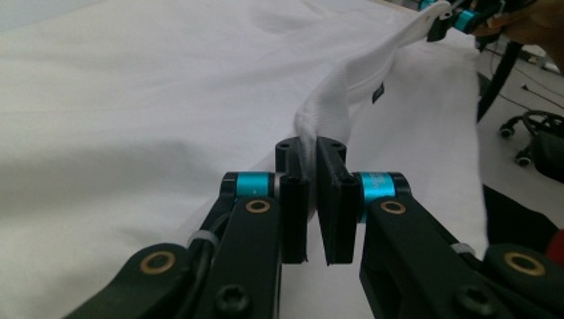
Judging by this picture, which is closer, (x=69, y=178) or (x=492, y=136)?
(x=69, y=178)

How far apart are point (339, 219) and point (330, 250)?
1.1 centimetres

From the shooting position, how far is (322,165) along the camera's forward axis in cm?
9.6

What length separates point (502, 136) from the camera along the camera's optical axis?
149.5cm

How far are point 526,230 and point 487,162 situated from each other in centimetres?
119.8

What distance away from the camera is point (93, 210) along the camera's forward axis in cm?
14.1

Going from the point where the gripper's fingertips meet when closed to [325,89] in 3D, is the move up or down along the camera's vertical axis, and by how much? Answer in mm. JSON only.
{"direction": "up", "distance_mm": 44}

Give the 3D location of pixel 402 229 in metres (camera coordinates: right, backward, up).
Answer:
(0.028, -0.066, -0.016)

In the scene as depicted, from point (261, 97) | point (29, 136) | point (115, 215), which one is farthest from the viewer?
point (261, 97)

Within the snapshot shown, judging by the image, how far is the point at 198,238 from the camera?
0.069m

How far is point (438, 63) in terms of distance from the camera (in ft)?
1.130

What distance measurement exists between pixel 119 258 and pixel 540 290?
14.2 centimetres

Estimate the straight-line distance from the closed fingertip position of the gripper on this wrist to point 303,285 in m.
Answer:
0.055

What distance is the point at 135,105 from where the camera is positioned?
0.663ft

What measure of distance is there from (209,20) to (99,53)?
126mm

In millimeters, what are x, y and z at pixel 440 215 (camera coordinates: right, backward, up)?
(98, -176, -35)

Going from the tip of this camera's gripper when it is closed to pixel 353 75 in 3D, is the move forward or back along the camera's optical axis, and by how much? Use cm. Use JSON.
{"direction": "forward", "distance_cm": 7.1}

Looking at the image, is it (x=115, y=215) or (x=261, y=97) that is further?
(x=261, y=97)

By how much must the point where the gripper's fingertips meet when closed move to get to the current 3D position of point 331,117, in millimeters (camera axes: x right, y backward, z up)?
(17, -42, 29)

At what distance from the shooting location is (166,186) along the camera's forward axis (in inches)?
6.25

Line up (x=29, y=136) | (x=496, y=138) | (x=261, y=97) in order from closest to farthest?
(x=29, y=136), (x=261, y=97), (x=496, y=138)

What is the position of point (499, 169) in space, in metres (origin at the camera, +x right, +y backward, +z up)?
(0.991, -1.293, -0.049)

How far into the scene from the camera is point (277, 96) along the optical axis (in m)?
0.236

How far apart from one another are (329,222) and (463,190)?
6.03 inches

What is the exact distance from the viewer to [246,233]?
0.065m

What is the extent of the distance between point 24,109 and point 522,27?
0.439 metres

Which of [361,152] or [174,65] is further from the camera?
[174,65]
